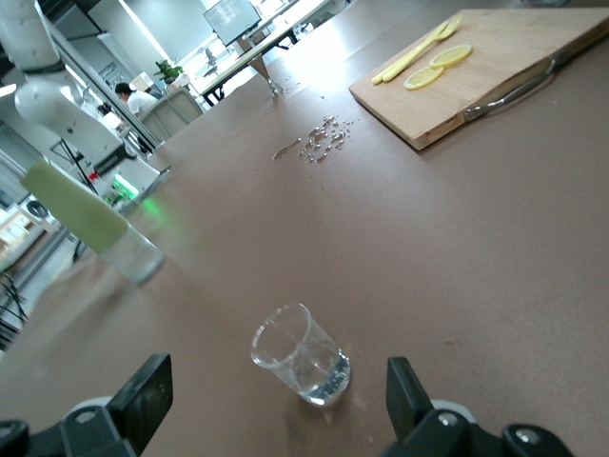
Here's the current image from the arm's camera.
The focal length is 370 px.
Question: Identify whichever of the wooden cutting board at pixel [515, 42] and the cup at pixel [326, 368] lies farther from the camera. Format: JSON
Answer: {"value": "wooden cutting board"}

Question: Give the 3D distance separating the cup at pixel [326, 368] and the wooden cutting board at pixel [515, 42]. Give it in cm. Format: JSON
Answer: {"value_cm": 45.2}

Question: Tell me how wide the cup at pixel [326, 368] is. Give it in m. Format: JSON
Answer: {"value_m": 0.043}

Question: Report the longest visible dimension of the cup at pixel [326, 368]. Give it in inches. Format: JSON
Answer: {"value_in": 3.1}

